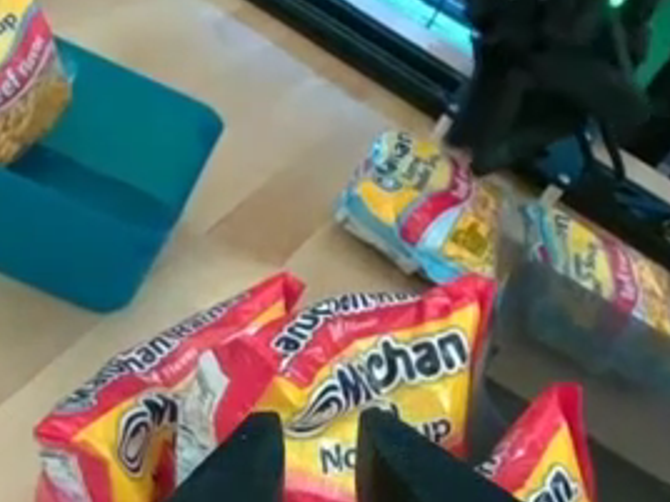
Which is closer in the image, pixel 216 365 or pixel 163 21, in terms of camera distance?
pixel 216 365

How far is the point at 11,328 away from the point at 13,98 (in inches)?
4.98

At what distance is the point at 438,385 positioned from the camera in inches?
10.81

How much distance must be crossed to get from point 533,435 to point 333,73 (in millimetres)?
502

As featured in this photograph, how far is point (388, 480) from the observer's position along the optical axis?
8.6cm

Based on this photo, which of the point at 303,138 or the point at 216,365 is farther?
the point at 303,138

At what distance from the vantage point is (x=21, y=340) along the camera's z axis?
36.6 cm

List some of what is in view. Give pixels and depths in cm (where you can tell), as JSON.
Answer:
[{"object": "red packets", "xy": [293, 405]}, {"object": "teal tray", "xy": [21, 193], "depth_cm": 35.1}]

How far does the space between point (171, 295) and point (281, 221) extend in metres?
0.12

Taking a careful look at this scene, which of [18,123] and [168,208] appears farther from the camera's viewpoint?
[168,208]

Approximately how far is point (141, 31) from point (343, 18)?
0.714ft

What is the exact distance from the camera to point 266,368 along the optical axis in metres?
0.21

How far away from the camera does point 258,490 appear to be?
7.8 cm

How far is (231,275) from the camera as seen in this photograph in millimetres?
465

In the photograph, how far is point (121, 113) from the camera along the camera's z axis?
0.48 meters

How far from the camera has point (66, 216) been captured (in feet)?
1.17

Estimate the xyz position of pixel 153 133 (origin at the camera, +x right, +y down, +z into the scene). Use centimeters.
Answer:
(-11.1, -7.1, 48.7)

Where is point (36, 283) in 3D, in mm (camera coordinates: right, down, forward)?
(-149, 16, 389)
